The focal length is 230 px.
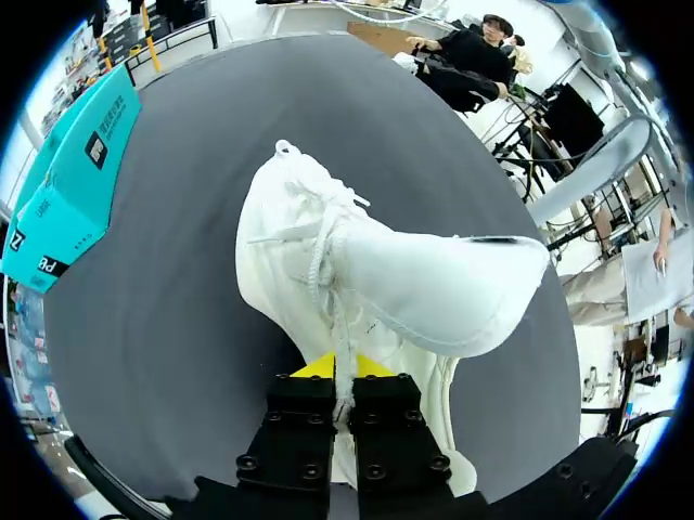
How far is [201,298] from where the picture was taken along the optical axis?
0.662 ft

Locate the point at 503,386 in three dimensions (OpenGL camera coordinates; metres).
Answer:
(0.211, -0.161, -0.219)

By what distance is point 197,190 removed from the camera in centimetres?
23.6

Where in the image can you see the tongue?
(434, 286)

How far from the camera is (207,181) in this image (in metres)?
0.242

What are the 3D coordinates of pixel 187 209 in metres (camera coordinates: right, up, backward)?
(-0.194, 0.069, -0.227)

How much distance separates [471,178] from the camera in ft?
1.012

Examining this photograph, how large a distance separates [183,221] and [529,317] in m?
0.489

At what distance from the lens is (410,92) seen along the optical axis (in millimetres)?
369

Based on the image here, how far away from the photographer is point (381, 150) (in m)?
0.293

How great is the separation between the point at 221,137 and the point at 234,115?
0.186 feet

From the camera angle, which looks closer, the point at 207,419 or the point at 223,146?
the point at 207,419

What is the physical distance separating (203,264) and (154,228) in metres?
0.101

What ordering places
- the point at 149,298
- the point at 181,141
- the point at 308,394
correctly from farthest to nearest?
the point at 181,141 > the point at 149,298 > the point at 308,394

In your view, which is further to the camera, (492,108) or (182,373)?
(492,108)

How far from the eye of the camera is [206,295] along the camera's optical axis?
20.4 cm

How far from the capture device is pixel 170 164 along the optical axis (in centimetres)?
24.3

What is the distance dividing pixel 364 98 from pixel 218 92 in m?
0.292
